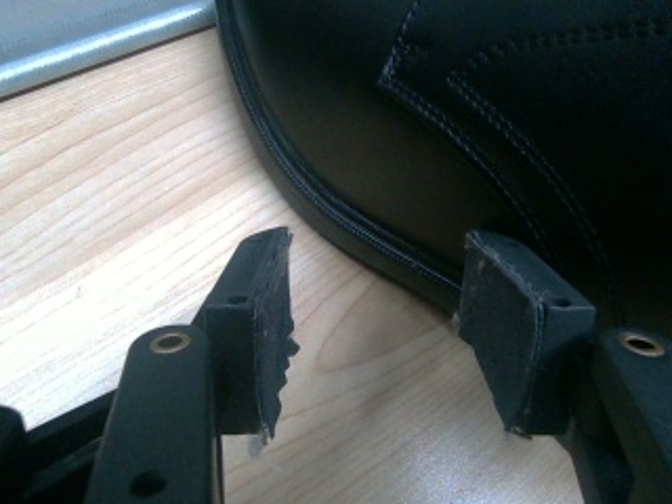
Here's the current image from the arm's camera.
I need to know which of pixel (614, 389) and pixel (282, 271) is farther from the camera. pixel (282, 271)
distance pixel (389, 181) and pixel (341, 465)
[m] Digits only. 0.076
please estimate depth for pixel (389, 181)
[m] Digits only. 0.126
